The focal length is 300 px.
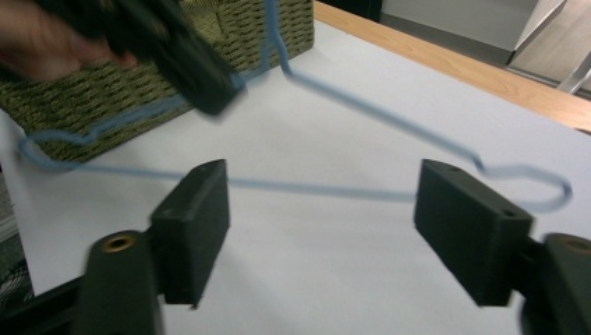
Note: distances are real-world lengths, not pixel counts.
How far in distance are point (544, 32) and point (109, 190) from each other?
213.4cm

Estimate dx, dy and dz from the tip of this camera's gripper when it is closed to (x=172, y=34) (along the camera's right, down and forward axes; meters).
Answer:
(-0.068, -0.070, 0.032)

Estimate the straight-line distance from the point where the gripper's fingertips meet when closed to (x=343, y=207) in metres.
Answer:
0.179

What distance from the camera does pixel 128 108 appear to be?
1.112ft

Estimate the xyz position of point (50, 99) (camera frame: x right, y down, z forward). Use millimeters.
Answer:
(-237, -65, 292)

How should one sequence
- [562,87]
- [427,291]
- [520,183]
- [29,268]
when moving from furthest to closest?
1. [562,87]
2. [520,183]
3. [29,268]
4. [427,291]

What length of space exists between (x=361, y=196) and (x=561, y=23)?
212.5 centimetres

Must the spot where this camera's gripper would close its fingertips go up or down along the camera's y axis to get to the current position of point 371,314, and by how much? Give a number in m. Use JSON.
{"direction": "down", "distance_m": 0.102}

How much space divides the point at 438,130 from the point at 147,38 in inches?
12.11

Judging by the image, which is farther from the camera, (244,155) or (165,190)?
(244,155)

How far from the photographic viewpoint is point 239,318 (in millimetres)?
227

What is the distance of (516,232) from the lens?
2.70 inches

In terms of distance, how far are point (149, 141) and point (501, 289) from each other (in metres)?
0.364

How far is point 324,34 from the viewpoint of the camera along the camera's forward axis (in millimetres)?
499

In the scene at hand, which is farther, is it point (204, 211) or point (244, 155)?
point (244, 155)

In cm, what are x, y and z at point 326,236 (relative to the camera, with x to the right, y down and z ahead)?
(2.8, 6.1, 26.6)

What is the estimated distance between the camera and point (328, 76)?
422 millimetres

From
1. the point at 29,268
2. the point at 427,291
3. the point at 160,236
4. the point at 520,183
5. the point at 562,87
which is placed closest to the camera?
the point at 160,236

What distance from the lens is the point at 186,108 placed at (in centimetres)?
38.3

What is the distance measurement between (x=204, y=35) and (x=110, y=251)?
34.6 centimetres

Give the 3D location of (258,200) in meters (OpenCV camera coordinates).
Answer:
(-0.035, 0.032, 0.295)

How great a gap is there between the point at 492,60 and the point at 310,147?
156.0cm

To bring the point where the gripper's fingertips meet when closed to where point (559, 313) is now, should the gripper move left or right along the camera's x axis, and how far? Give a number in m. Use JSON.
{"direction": "right", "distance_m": 0.040}

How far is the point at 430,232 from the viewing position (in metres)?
0.096

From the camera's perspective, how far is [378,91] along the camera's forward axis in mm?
394

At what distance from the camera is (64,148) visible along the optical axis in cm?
31.9

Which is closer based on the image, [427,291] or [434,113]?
[427,291]
